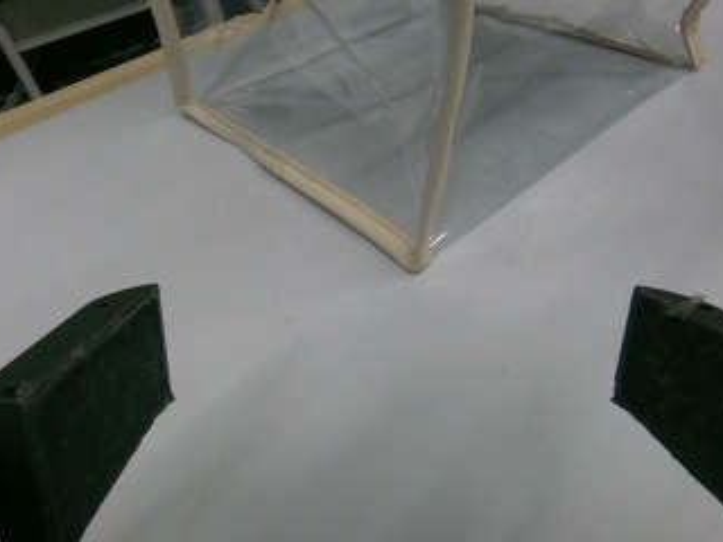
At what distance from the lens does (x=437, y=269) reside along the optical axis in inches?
8.26

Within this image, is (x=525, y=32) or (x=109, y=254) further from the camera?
(x=525, y=32)

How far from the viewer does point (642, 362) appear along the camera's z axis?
0.08m

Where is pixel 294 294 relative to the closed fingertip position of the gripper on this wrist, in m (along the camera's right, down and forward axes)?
(-0.035, 0.002, 0.092)

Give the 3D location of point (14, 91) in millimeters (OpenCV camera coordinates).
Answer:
(-1299, -673, 1786)

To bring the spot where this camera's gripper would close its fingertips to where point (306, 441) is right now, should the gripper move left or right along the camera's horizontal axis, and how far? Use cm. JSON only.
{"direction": "left", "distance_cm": 2.5}

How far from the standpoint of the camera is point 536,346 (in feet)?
0.59

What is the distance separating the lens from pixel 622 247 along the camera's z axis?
211 mm

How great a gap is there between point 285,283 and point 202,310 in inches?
1.44

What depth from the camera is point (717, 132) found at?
0.26 m

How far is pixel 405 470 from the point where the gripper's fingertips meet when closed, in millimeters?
68

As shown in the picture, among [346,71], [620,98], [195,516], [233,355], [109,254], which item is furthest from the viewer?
[346,71]

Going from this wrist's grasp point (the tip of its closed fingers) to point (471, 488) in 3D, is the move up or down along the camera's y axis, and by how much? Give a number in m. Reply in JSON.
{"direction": "down", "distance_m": 0.058}

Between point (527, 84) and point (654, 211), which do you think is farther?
point (527, 84)

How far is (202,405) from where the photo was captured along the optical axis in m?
0.17

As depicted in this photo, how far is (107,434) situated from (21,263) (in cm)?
20.6

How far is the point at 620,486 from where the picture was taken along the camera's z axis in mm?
146

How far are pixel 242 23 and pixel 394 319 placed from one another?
32.5 centimetres

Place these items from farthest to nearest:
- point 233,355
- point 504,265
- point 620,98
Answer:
1. point 620,98
2. point 504,265
3. point 233,355

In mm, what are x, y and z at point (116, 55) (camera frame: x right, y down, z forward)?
(-1012, -890, 1982)

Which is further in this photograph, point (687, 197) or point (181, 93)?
point (181, 93)

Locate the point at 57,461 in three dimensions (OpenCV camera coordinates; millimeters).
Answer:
(-39, 24, 61)

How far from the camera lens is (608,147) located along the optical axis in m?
0.26

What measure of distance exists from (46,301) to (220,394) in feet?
0.33

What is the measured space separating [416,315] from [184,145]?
18.6 centimetres

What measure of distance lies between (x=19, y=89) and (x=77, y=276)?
2.01 m

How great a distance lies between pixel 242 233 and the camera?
0.768 feet
